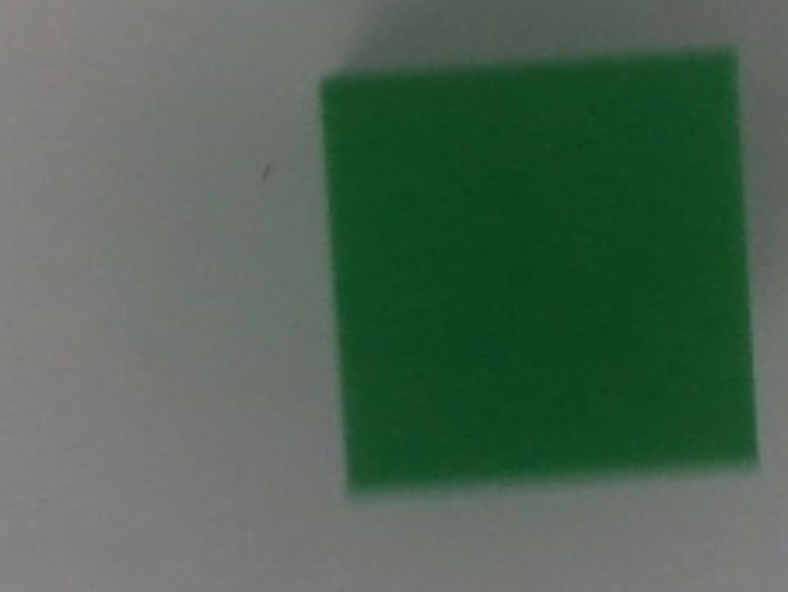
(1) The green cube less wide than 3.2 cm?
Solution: No.
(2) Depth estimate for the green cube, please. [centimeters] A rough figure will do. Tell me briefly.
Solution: It's 18 cm away.
